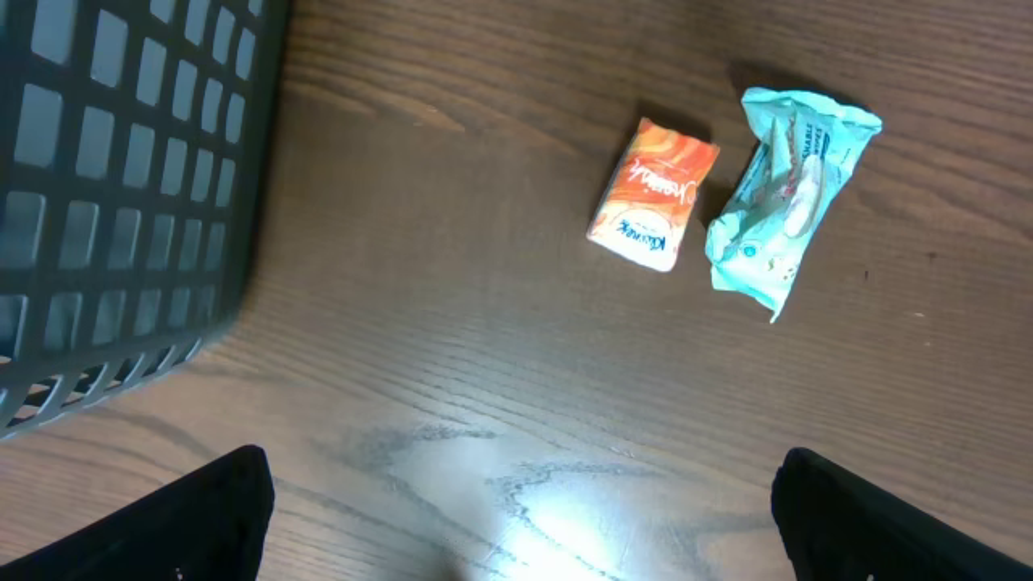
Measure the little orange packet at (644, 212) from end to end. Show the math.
Physical size ≈ 7.2 cm
Edge pixels: (627, 257), (676, 133)
Size in the image = √((676 − 627)² + (257 − 133)²) = 133 px
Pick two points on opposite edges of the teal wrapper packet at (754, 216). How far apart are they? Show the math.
Physical size ≈ 11.6 cm
Edge pixels: (716, 287), (821, 96)
Size in the image = √((821 − 716)² + (287 − 96)²) = 218 px
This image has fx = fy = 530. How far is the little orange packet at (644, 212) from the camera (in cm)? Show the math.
Depth = focal length × physical size ÷ size in the image = 530 × 7.2 ÷ 133 = 28.7 cm
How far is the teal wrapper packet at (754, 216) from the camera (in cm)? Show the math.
Depth = focal length × physical size ÷ size in the image = 530 × 11.6 ÷ 218 = 28.2 cm
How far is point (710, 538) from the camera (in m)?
0.318
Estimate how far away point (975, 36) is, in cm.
30.0
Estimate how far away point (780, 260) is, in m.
0.274
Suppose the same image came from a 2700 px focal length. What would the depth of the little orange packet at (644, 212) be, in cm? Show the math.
Depth = focal length × physical size ÷ size in the image = 2700 × 7.2 ÷ 133 = 146.2 cm
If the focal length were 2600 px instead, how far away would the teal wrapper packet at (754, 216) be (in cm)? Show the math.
Depth = focal length × physical size ÷ size in the image = 2600 × 11.6 ÷ 218 = 138.3 cm
